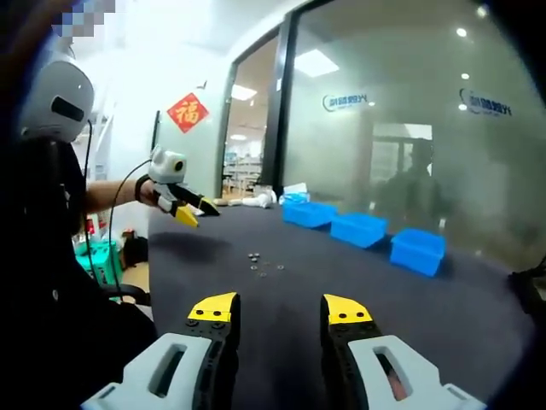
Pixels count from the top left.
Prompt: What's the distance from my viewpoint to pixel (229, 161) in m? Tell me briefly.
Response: From where the picture was taken, pixel (229, 161) is about 1.76m away.

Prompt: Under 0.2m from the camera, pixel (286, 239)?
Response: No.

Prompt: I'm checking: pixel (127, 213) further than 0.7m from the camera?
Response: Yes.

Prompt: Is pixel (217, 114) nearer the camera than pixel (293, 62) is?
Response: No.

